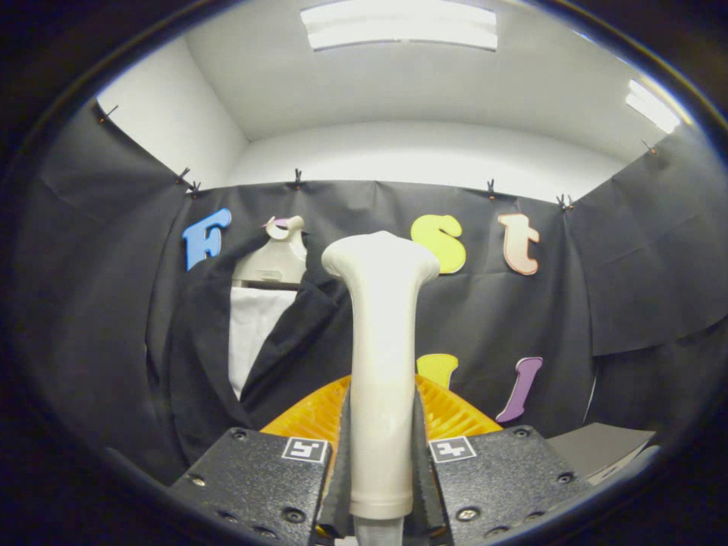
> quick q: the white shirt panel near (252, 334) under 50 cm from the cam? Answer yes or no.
yes
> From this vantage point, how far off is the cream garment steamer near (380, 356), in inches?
About 4.7 in.
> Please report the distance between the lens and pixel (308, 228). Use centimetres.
It's roughly 86.3 cm from the lens.
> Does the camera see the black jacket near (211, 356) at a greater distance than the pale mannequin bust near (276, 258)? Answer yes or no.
no
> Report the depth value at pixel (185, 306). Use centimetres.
About 31.4 cm.
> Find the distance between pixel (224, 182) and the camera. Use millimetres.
Pixel (224, 182) sits about 1614 mm away.
